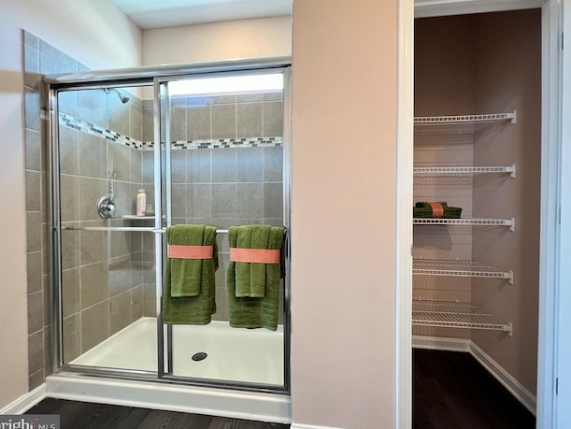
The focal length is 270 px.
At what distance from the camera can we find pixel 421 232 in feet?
7.11

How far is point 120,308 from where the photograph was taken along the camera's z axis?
227 centimetres

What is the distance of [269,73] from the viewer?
1.48m

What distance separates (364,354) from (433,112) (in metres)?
1.89

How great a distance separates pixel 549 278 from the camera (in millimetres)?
1173

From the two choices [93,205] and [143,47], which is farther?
[143,47]

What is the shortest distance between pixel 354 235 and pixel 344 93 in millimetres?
655

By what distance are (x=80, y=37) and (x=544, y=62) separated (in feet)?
9.15

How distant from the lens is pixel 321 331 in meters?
1.28

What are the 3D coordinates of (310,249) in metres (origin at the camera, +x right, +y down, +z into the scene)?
(0.12, 0.17, 1.28)

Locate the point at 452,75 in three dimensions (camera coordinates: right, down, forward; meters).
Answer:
(1.32, -1.10, 2.10)

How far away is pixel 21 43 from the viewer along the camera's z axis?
150 cm

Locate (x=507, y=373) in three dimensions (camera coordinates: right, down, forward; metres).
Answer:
(1.44, 1.03, 1.72)

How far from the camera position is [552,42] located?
1157mm

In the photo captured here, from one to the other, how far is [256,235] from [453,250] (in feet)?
5.41

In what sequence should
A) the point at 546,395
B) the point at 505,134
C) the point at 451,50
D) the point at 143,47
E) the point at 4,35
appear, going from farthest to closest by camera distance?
the point at 143,47, the point at 451,50, the point at 505,134, the point at 4,35, the point at 546,395

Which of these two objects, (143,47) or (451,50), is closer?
(451,50)

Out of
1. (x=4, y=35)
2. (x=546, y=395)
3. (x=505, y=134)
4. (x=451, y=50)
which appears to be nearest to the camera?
(x=546, y=395)

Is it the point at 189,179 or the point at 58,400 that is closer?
the point at 58,400

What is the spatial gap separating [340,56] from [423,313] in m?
1.86

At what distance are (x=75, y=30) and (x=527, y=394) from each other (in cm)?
372

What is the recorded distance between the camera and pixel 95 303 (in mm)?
2067

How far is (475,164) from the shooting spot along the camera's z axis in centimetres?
204
